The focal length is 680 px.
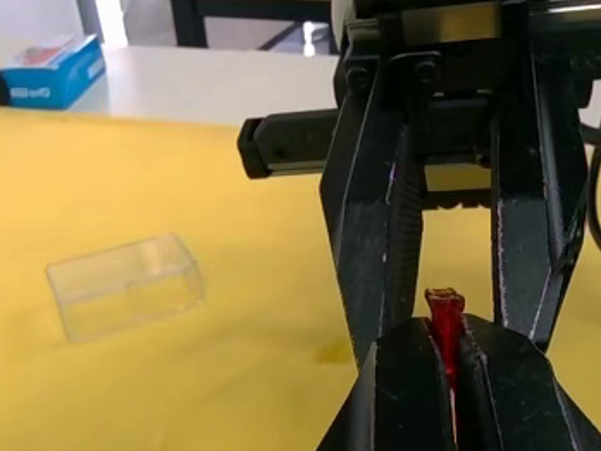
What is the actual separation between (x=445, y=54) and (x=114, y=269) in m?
0.25

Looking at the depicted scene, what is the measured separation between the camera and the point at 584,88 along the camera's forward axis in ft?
0.50

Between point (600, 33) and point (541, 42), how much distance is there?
1.2 cm

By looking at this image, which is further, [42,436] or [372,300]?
[42,436]

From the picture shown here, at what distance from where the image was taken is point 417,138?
0.15m

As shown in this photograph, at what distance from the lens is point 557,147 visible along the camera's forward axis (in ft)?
0.41

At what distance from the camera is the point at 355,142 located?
13.6 centimetres

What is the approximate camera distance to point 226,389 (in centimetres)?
28.1

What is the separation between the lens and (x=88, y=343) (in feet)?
1.02

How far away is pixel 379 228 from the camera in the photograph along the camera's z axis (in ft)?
0.39

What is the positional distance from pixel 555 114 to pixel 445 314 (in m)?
0.06

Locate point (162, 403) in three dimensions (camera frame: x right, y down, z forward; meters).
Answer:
(-0.056, 0.072, 0.277)

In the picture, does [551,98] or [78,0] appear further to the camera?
[78,0]

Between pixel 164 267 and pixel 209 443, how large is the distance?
0.11 m

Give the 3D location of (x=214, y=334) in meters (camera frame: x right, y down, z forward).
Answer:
(-0.039, 0.050, 0.312)

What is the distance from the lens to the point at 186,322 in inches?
12.60

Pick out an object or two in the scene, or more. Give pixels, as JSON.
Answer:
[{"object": "clear cover", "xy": [123, 286]}]

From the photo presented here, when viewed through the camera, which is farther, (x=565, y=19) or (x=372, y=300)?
(x=565, y=19)
